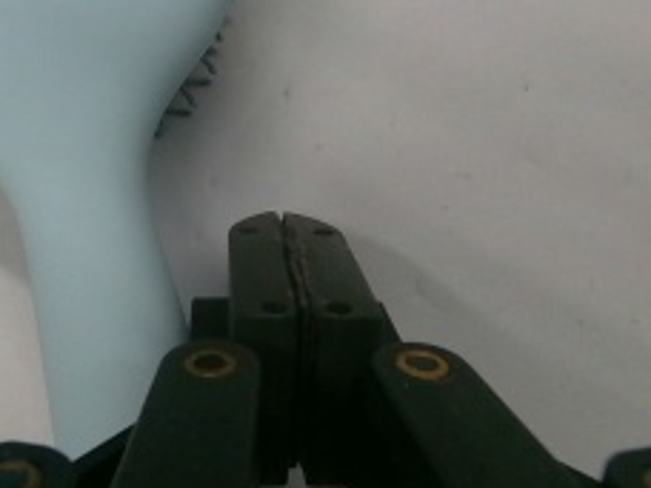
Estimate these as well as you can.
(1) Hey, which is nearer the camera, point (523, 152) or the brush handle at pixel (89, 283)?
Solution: the brush handle at pixel (89, 283)
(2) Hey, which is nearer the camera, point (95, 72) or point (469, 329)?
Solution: point (95, 72)
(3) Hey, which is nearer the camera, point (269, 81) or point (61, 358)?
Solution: point (61, 358)
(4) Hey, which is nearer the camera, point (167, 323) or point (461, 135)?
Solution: point (167, 323)
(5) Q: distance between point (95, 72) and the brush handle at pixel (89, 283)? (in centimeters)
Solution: 3.6 cm
